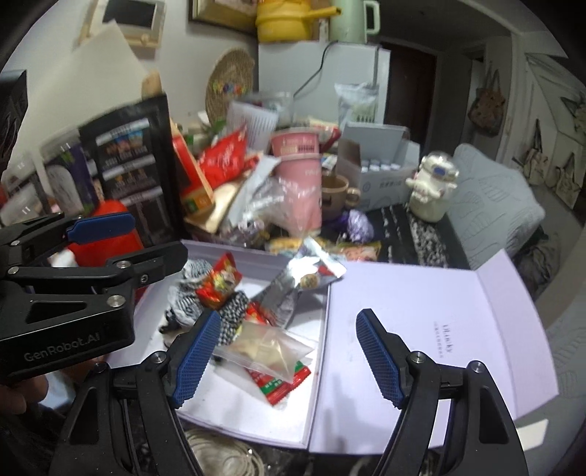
Guess how far the open white lid @ [421, 311] is from the lens.
[a] 23 millimetres [b] 211 millimetres [c] 100 millimetres [d] 48 millimetres
[b] 211 millimetres
Guess how far the surface at [226, 279] is from the lens.
[a] 465 millimetres [b] 251 millimetres
[b] 251 millimetres
Guess how far the surface at [127, 191] is from the lens.
[a] 256 millimetres [b] 131 millimetres
[a] 256 millimetres
Guess how far the black pouch @ [128, 161] is from the lens.
[a] 238 millimetres [b] 114 millimetres
[a] 238 millimetres
Guess how far the surface at [359, 383] is from the lens.
[a] 164 millimetres [b] 262 millimetres
[a] 164 millimetres
Guess how far the surface at [332, 100] is from the lens.
[a] 1339 millimetres [b] 707 millimetres
[b] 707 millimetres
How far back from the lens is the surface at [222, 413]?
[a] 37 millimetres [b] 109 millimetres [c] 188 millimetres [d] 64 millimetres
[c] 188 millimetres
